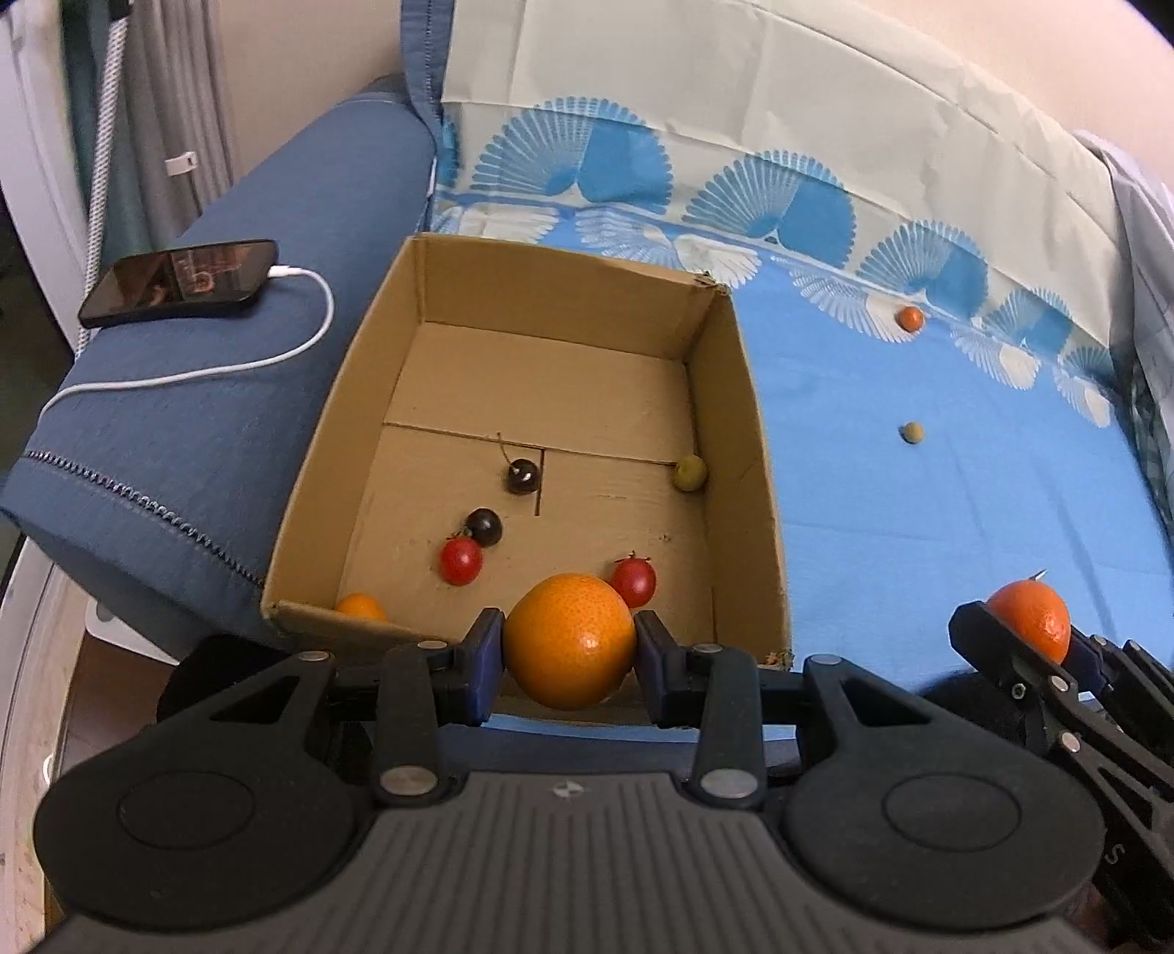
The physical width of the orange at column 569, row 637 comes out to 3.4cm.
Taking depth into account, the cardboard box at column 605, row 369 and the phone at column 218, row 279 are 34.4cm apart.
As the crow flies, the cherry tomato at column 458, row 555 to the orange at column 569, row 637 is 23.5cm.
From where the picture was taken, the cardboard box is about 50.2cm away.
